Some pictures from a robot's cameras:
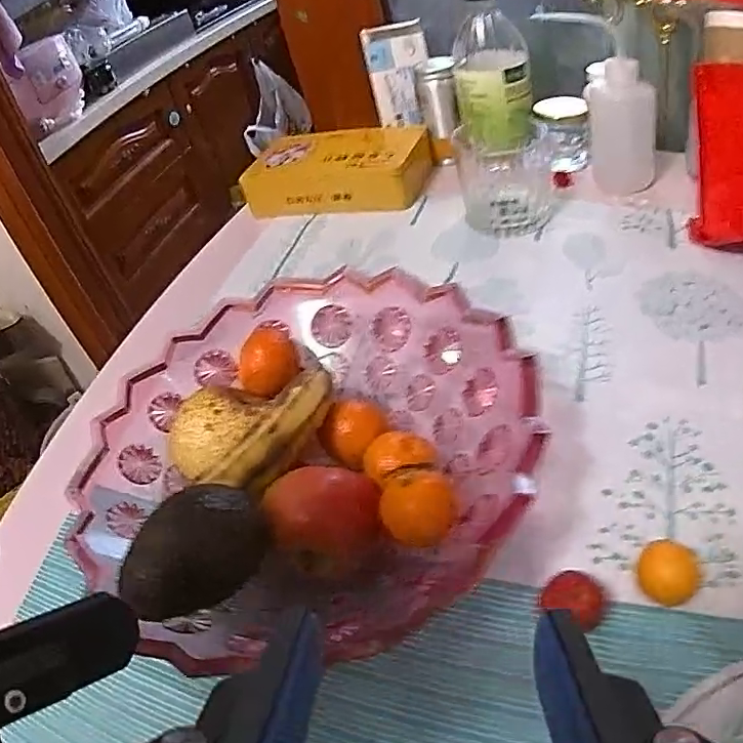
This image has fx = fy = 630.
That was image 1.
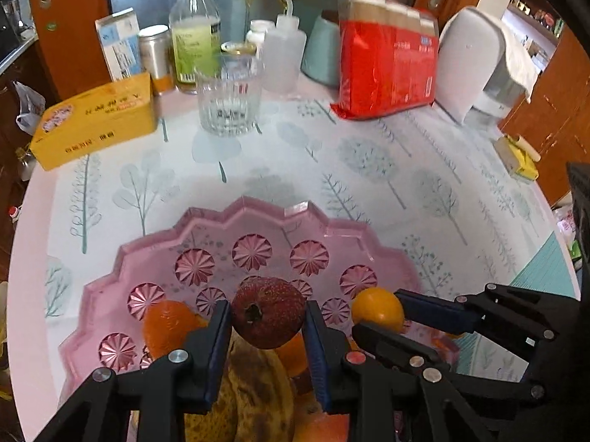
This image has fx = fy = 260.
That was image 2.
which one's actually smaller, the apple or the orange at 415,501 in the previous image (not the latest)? the orange
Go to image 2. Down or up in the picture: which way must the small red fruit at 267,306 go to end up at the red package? up
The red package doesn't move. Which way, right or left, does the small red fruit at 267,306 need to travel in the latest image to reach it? right
